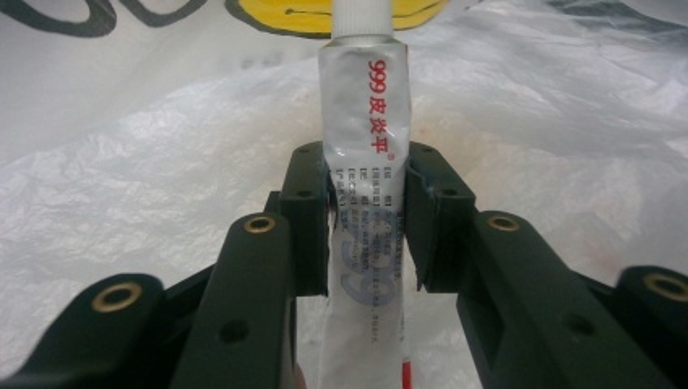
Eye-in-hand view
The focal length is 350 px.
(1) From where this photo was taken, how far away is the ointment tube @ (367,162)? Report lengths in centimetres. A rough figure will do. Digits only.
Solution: 9
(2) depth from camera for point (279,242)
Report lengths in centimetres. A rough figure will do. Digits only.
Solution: 7
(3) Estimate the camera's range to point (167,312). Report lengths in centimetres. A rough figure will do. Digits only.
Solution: 6
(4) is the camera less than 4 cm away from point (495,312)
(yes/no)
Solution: no
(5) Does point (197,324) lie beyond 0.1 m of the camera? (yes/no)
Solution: no
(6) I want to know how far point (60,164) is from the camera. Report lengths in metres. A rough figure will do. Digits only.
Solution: 0.19
